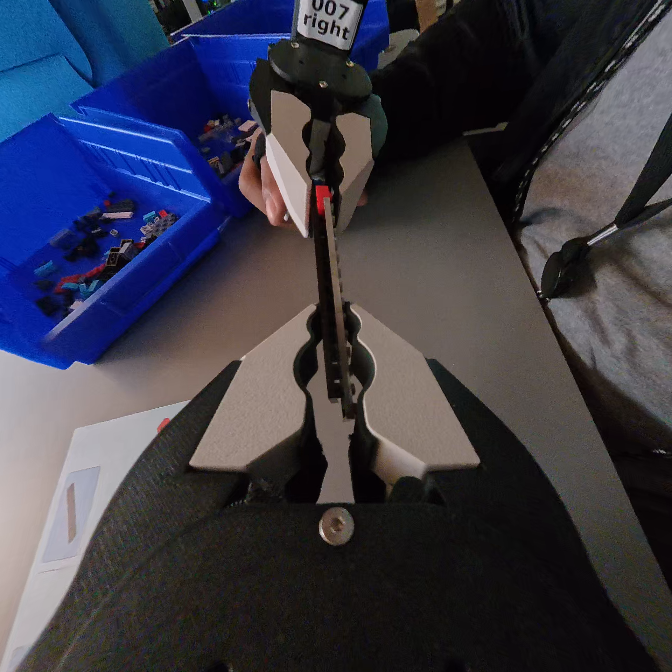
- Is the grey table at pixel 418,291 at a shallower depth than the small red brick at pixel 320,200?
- nope
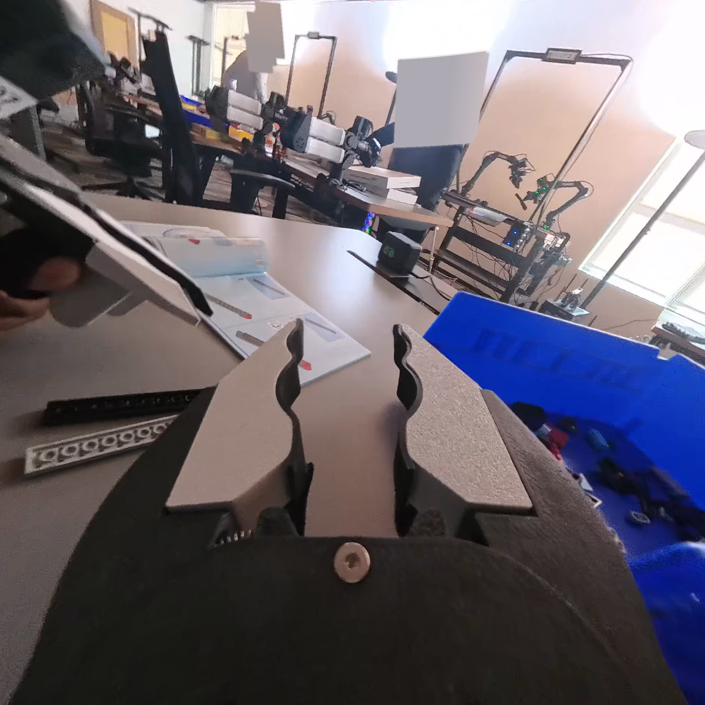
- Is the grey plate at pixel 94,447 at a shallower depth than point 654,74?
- yep
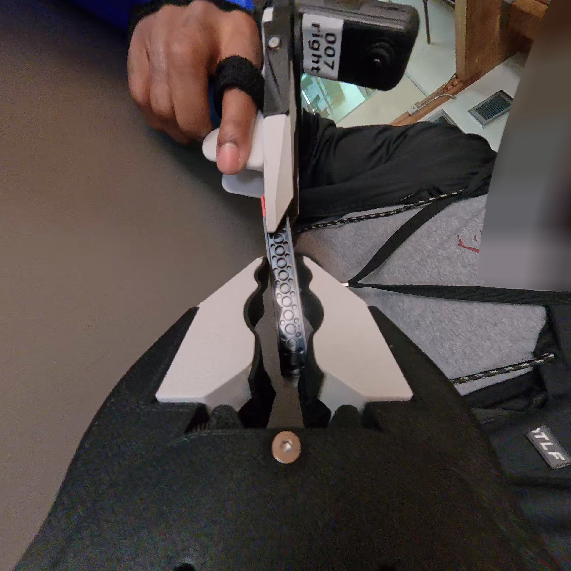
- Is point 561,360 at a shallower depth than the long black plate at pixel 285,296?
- nope
